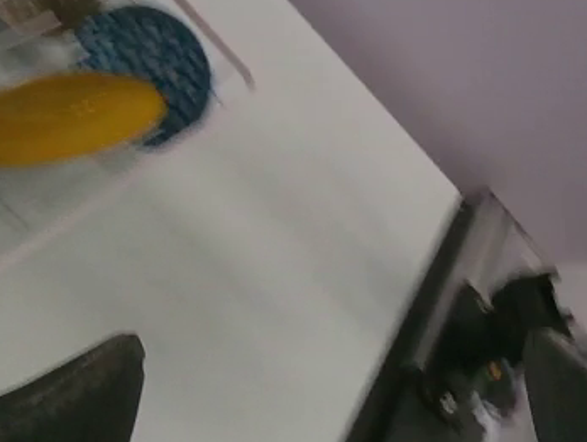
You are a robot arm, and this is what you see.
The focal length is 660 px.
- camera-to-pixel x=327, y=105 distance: 82.4 centimetres.
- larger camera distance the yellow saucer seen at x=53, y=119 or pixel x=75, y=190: Pixel x=75, y=190.
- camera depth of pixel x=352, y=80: 89.0 centimetres.
